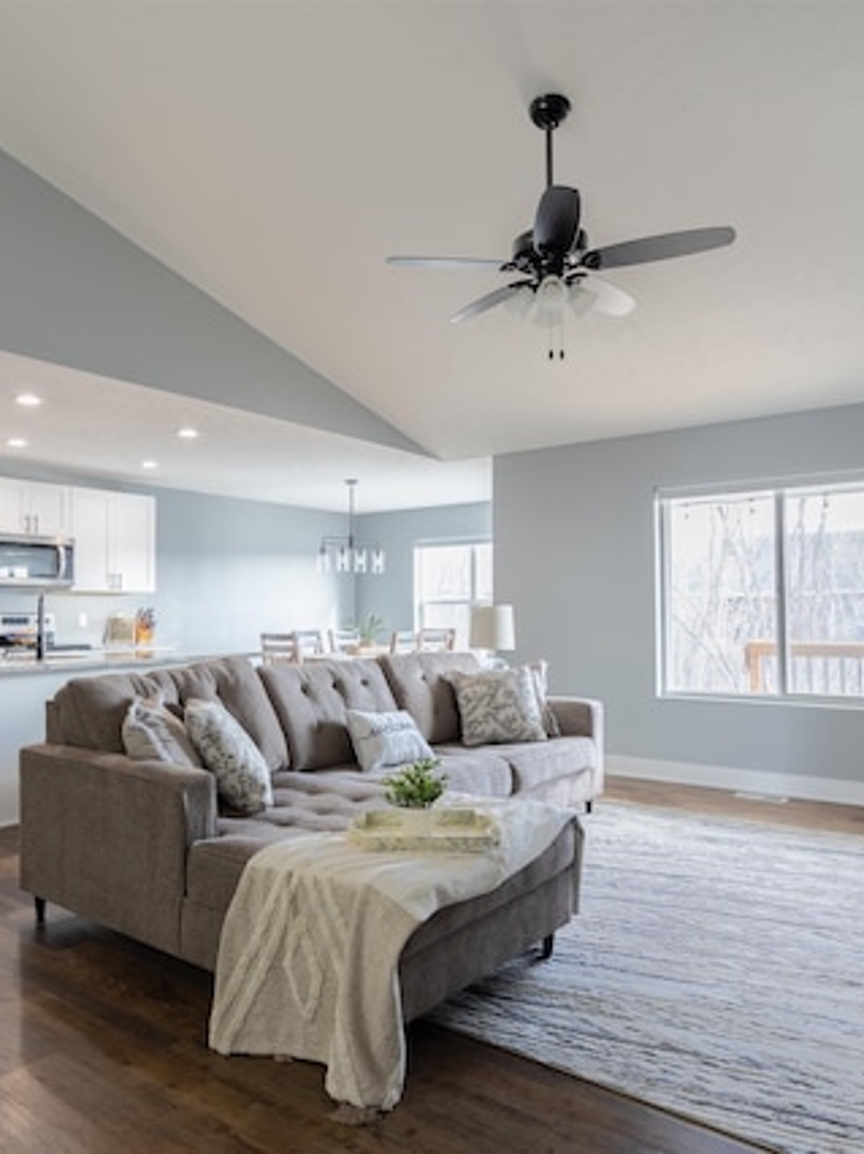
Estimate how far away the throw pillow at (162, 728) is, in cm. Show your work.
Endpoints: (124, 750), (196, 750)
Actual size ≈ 25.8 cm
Size in pixels = 196 − 124 = 72 px
Focal length ≈ 850 px
Depth = focal length × actual size ÷ size in pixels = 850 × 25.8 ÷ 72 = 304.6 cm
